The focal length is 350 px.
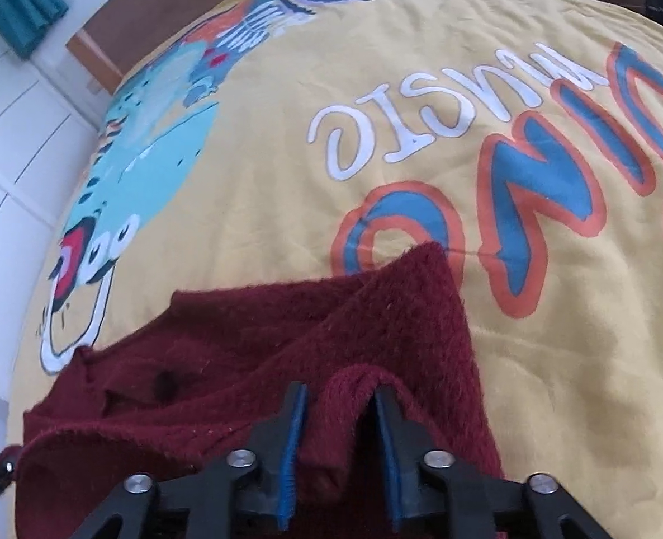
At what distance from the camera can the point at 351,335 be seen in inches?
5.94

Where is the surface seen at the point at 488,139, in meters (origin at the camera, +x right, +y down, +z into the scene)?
(0.103, -0.089, 0.202)

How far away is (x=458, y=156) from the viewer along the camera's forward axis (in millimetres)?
208

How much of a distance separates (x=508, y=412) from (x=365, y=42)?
45.1 centimetres

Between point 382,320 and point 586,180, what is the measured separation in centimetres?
14.3

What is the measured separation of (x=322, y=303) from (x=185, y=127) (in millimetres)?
478

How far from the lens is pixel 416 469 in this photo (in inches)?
2.73

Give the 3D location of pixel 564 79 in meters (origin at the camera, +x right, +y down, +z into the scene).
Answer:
(0.190, -0.165, 0.208)

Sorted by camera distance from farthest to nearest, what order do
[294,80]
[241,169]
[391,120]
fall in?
[294,80] → [241,169] → [391,120]

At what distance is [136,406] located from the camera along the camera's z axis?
0.208m

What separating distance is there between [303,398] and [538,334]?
0.105 metres

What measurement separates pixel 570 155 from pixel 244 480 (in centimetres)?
22.6

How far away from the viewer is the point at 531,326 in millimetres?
135

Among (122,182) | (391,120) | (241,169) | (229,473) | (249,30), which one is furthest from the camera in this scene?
(249,30)

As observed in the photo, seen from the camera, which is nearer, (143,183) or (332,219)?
(332,219)

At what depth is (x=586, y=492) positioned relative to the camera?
86 mm

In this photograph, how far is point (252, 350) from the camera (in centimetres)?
18.5

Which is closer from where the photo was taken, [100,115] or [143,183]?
[143,183]

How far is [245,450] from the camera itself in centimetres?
7.5

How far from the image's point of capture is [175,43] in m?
0.944

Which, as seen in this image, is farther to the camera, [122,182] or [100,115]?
[100,115]

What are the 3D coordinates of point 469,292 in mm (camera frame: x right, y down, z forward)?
(67, 10, 159)

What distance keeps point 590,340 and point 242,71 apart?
646 millimetres
